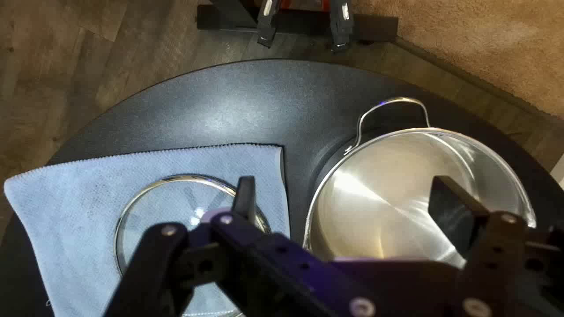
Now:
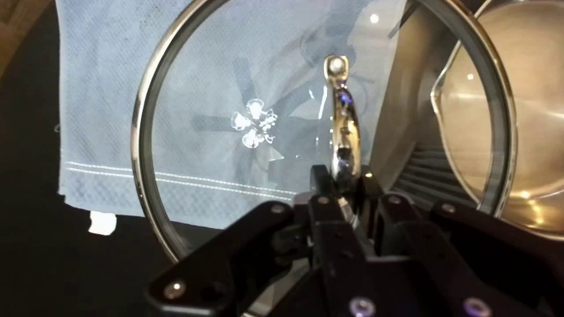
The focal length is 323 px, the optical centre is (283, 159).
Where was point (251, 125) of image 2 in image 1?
hidden
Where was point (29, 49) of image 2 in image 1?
[8, 250]
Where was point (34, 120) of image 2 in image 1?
[28, 302]
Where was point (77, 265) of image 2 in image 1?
out of view
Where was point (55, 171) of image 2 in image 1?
out of view
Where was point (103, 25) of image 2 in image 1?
[60, 220]
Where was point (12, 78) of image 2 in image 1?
[1, 275]
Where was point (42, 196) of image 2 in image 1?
out of view
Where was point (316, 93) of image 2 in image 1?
hidden
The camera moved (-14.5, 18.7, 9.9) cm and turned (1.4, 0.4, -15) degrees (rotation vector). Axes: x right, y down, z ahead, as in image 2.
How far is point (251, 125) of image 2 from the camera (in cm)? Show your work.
In image 1: hidden, so can't triangulate
Estimated depth ≈ 39.6 cm
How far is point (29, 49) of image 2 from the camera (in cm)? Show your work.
In image 1: (8, 250)
Lens distortion: small
Corrected for the turn = (8, 250) rotated by (-1.4, -0.4, 15) degrees = (-13, 183)
Disparity in y = 183 - 49 = 134 px
Pixels from centre = 183 - 159 = 24 px
Depth = (focal length * move down - pixels from centre * move ahead) / disparity = (323 * 18.7 - 24 * 9.9) / 134 = (6040.1 - 237.6) / 134 = 5802.5 / 134 = 43.3 cm
